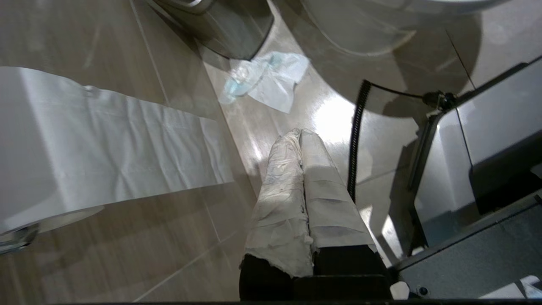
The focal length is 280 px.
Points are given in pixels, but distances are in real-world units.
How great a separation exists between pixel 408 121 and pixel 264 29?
0.438 m

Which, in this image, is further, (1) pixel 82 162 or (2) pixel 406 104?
(2) pixel 406 104

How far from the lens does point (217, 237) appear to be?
0.492 m

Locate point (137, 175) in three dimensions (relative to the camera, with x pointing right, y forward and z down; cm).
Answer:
(-11.1, 22.4, 1.4)

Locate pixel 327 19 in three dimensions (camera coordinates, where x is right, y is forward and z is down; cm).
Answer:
(12.7, 64.6, -32.7)

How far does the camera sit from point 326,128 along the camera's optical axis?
723 millimetres

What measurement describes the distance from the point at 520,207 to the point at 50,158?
1.120ft

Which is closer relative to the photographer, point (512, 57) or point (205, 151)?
point (205, 151)

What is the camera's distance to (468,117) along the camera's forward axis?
16.74 inches

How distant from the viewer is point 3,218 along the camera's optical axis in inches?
6.14

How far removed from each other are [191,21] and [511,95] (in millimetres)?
581

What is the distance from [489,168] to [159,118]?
479mm

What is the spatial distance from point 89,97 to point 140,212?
173 mm

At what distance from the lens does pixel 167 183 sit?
10.18 inches

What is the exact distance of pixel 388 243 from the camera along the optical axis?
2.294 feet

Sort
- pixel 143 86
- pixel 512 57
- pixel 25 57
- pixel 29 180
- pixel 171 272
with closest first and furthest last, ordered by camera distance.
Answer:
pixel 29 180 → pixel 25 57 → pixel 171 272 → pixel 143 86 → pixel 512 57

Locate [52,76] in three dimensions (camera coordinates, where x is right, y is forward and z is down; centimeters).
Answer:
(-15.0, 18.4, -5.6)

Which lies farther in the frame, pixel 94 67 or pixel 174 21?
pixel 174 21

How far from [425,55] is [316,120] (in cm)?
30.7

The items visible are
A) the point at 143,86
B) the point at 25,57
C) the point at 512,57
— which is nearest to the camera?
the point at 25,57

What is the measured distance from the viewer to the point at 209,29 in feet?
1.928

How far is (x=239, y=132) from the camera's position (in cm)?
78.4

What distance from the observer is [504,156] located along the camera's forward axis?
419 mm
